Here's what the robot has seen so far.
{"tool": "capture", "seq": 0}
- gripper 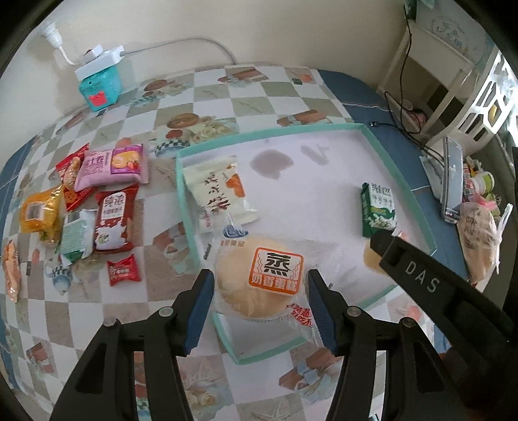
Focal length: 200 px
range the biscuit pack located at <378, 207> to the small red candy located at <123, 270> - 29 centimeters
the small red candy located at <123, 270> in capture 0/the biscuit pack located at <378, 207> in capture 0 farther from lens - The biscuit pack
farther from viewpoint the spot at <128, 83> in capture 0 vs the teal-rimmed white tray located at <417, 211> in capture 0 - The spot at <128, 83> in capture 0
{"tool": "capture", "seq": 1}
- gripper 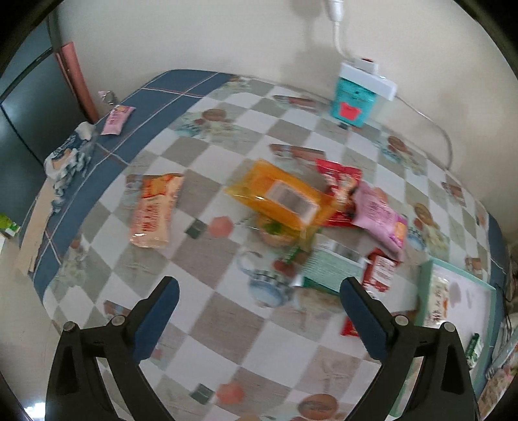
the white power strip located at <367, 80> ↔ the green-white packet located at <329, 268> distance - 33 centimeters
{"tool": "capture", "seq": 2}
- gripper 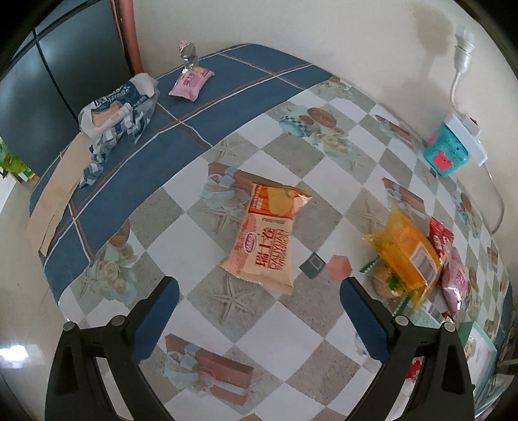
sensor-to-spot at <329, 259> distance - 20 centimeters
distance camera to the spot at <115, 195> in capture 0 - 18 centimeters
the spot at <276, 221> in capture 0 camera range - 21 centimeters
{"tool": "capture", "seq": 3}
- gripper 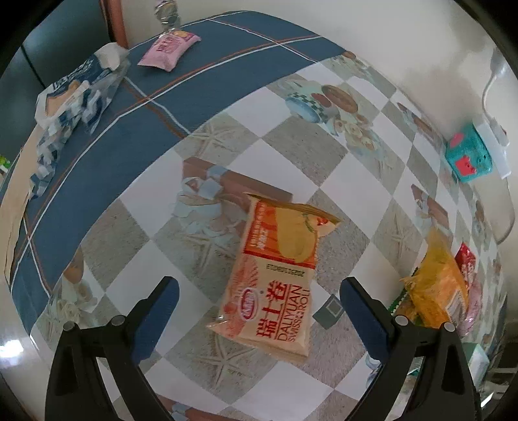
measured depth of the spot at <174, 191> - 14 centimeters
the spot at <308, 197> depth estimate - 15 centimeters
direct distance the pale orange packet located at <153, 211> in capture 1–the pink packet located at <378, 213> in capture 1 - 26 centimeters
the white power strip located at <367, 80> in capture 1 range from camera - 25 centimeters
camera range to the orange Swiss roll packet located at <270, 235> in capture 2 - 17 centimeters
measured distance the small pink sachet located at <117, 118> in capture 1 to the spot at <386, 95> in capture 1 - 54 centimeters
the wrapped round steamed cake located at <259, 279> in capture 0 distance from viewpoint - 11 centimeters
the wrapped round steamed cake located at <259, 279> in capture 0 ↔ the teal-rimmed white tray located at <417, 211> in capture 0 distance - 25 centimeters
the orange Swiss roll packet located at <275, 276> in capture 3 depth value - 11 centimeters
